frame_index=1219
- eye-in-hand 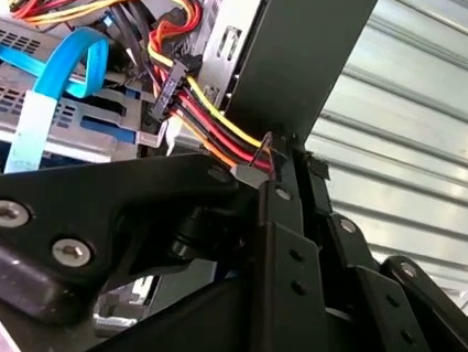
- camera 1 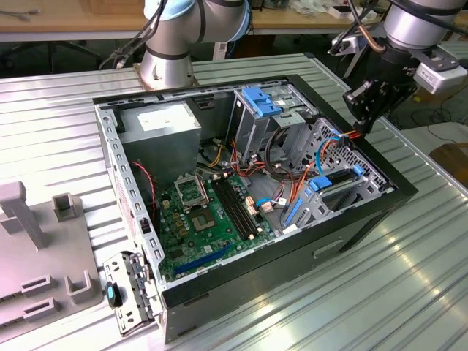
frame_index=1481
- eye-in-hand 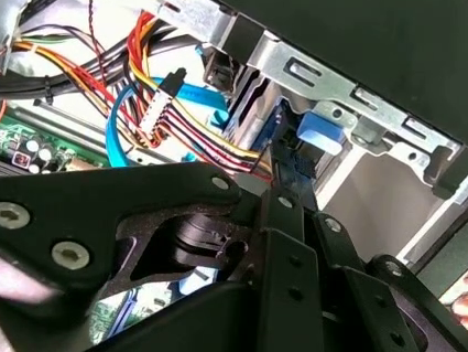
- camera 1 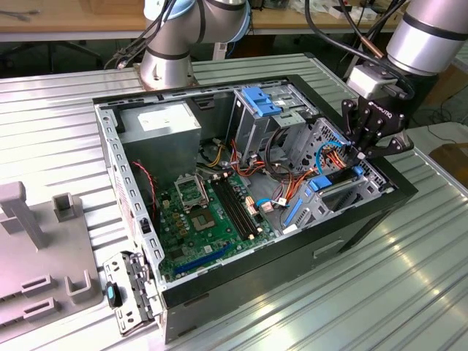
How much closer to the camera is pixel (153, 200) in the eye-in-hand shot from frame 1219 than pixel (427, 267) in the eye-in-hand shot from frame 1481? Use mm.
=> 77 millimetres
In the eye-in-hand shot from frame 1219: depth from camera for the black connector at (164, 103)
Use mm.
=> 158 millimetres
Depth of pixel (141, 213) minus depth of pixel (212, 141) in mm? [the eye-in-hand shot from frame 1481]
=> -71 millimetres
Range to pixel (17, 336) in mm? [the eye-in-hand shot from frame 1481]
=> 65 millimetres
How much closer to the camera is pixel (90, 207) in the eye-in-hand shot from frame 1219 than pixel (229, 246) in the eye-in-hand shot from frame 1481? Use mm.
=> 31 millimetres
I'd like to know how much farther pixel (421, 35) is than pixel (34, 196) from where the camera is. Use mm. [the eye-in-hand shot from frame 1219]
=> 261 millimetres
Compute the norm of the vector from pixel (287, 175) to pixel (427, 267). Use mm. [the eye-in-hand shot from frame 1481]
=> 75 millimetres
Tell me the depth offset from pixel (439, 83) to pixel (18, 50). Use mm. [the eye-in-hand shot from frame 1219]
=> -111 millimetres
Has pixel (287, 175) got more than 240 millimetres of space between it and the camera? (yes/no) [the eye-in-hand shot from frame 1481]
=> no
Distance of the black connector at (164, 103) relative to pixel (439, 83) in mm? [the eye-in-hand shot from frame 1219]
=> 291 millimetres
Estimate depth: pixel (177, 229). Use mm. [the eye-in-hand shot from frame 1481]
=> 108 millimetres
